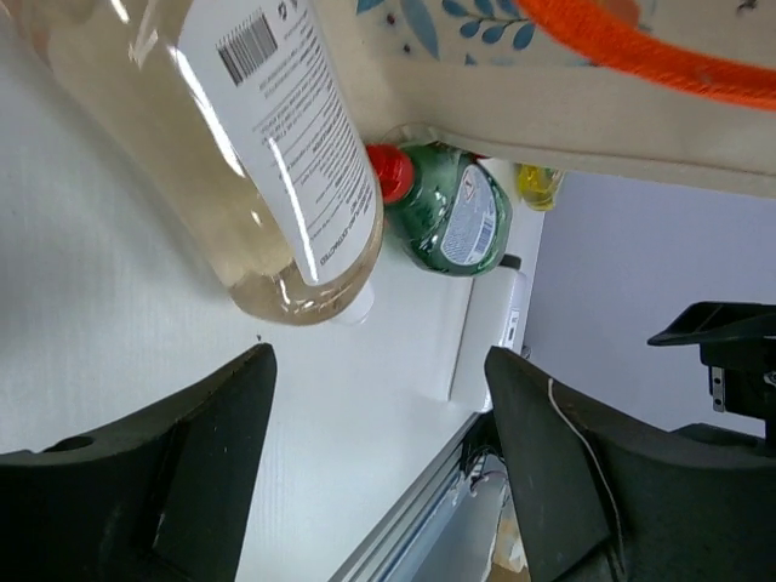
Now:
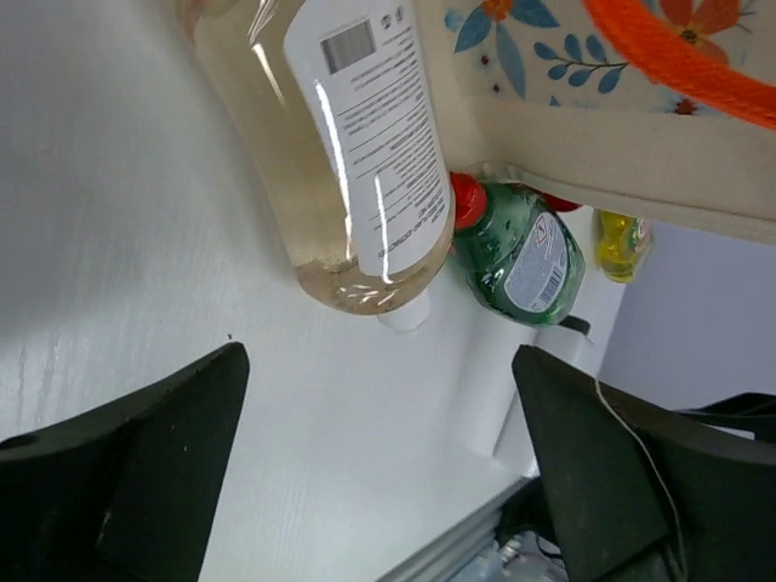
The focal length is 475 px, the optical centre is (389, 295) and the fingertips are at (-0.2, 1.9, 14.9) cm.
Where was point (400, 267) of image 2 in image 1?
[342, 268]
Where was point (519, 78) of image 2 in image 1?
[430, 37]
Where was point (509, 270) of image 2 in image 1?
[444, 232]
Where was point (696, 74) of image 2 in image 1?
[619, 46]
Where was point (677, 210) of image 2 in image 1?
[599, 159]
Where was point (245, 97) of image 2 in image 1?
[136, 123]
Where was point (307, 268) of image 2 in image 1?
[242, 288]
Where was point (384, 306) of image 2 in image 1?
[332, 307]
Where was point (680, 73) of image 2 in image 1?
[604, 46]
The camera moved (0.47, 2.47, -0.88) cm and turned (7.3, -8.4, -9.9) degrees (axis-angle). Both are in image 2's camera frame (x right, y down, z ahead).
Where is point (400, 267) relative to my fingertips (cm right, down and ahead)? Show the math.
Same point in image 1: (342, 268)
Lens distortion: small
Corrected for the turn = (342, 268) rotated by (-7.3, 8.4, 9.9) degrees = (412, 327)
Parallax in y = 327 - 267 = 60 px
Pixels from centre = 327 - 295 = 32 px
Depth = (focal length * move down - pixels from centre * move ahead) / parallax = (475 * 2.47 - 32 * (-0.88)) / 60 = (1173.25 - (-28.16)) / 60 = 1201.41 / 60 = 20.0 cm
Right of the camera = (x - centre x) * depth / focal length = (400 - 389) * 20.0 / 475 = 0.5 cm
Down from the camera = (y - centre y) * depth / focal length = (267 - 295) * 20.0 / 475 = -1.2 cm
Offset = (right, down, depth) - fingertips = (0.5, -1.2, 20.0) - (-0.2, 1.9, 14.9) = (0.7, -3.1, 5.1) cm
Between the fingers? no
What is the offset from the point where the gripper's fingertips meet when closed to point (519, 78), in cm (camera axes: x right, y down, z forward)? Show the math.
Same point in image 1: (430, 37)
Lens distortion: small
Corrected for the turn = (430, 37) rotated by (-7.3, 8.4, 9.9) degrees = (535, 120)
Parallax in y = 120 - 78 = 42 px
Pixels from centre = 120 - 295 = -175 px
Depth = (focal length * move down - pixels from centre * move ahead) / parallax = (475 * 2.47 - (-175) * (-0.88)) / 42 = (1173.25 - 154) / 42 = 1019.25 / 42 = 24.3 cm
Right of the camera = (x - centre x) * depth / focal length = (519 - 389) * 24.3 / 475 = 6.7 cm
Down from the camera = (y - centre y) * depth / focal length = (78 - 295) * 24.3 / 475 = -11.1 cm
Offset = (right, down, depth) - fingertips = (6.7, -11.1, 24.3) - (-0.2, 1.9, 14.9) = (6.9, -13.0, 9.4) cm
Between the fingers? no
